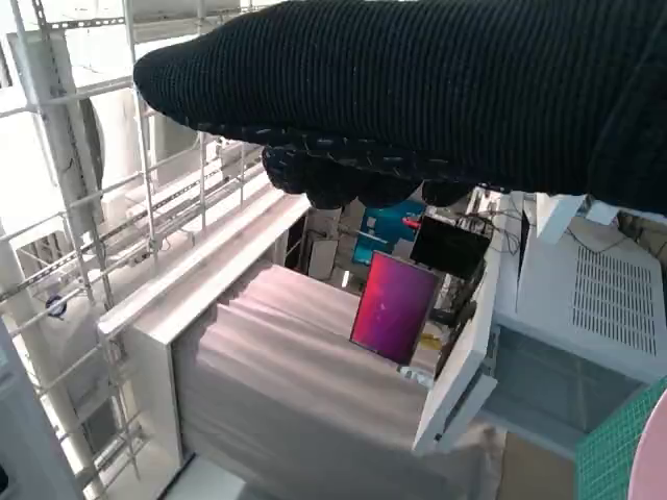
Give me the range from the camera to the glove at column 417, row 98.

About 6.6 cm

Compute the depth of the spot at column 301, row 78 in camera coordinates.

About 7.1 cm

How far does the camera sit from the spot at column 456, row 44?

About 6.3 cm

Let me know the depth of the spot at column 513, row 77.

About 6.0 cm

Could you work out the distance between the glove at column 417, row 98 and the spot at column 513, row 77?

About 1.4 cm

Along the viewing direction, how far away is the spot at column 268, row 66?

About 7.3 cm

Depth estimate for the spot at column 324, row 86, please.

About 7.0 cm

